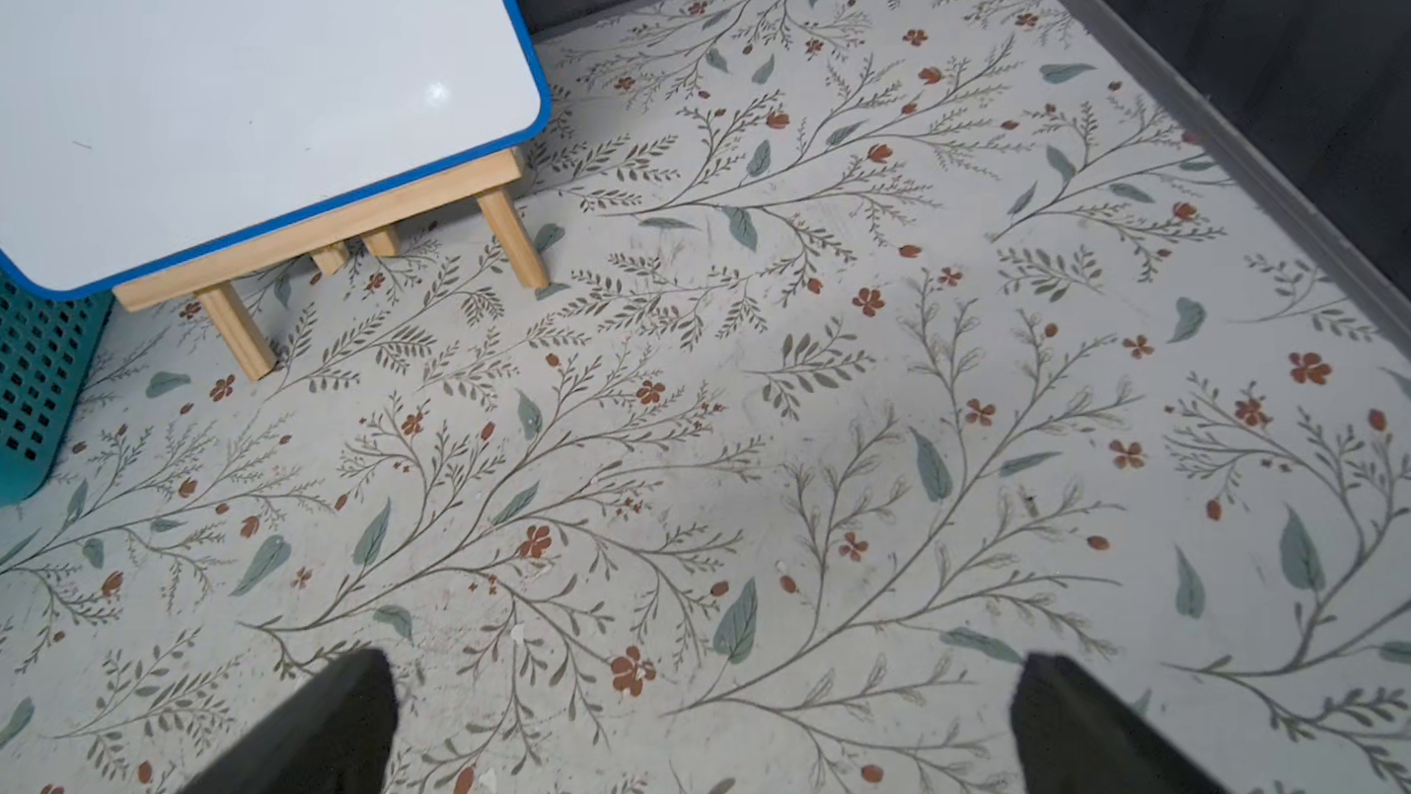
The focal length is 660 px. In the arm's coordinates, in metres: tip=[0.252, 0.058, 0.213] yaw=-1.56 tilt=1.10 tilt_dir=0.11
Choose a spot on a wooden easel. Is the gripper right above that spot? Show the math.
Wooden easel: pixel (510, 238)
Spot straight below the gripper: (814, 780)
Offset right in the image ≈ -0.155 m
Offset up in the image ≈ 0.248 m
Image right, in the arm's axes = (cos(yaw), sin(yaw)) = (cos(-1.56), sin(-1.56)) = (0.011, -1.000)
Image up, in the arm's axes = (-sin(yaw), cos(yaw)) = (1.000, 0.011)
Move = offset right × image right + offset up × image up = -0.155 × (0.011, -1.000) + 0.248 × (1.000, 0.011) = (0.246, 0.158) m
New position = tip + move = (0.252, 0.058) + (0.246, 0.158) = (0.498, 0.216) m
Length of the move = √(0.246² + 0.158²) = 0.292 m
Lined up (within 0.02 m)? 0.292 ≥ 0.02, so no
